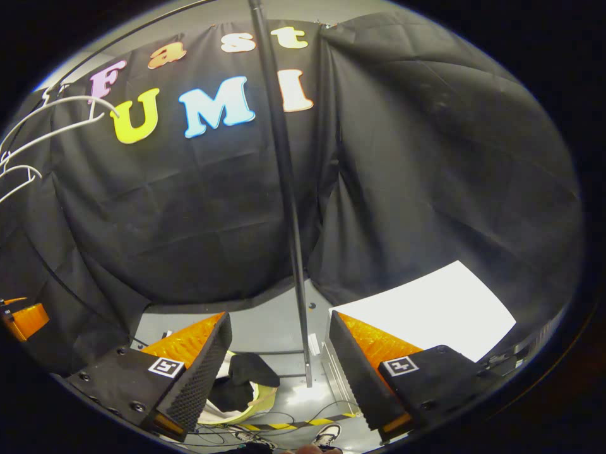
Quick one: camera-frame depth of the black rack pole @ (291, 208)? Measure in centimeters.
approx. 25.0 centimeters
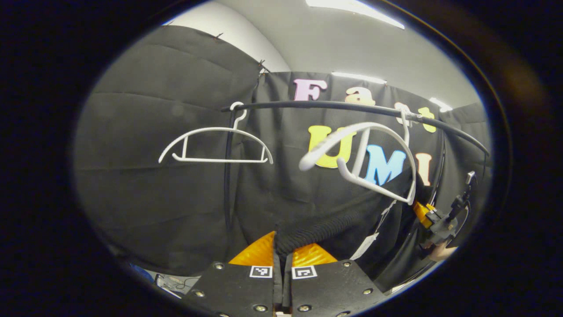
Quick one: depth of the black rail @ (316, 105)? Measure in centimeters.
approx. 27.6 centimeters
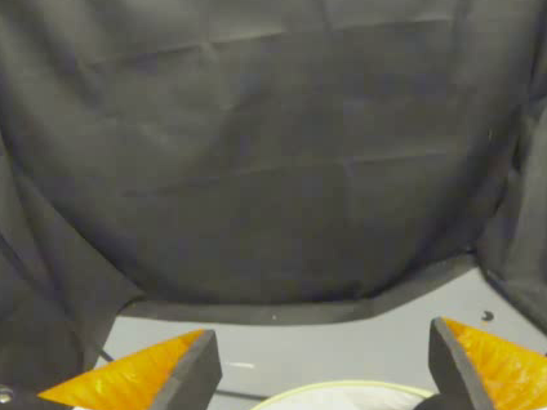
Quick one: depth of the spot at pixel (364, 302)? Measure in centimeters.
approx. 130.6 centimeters
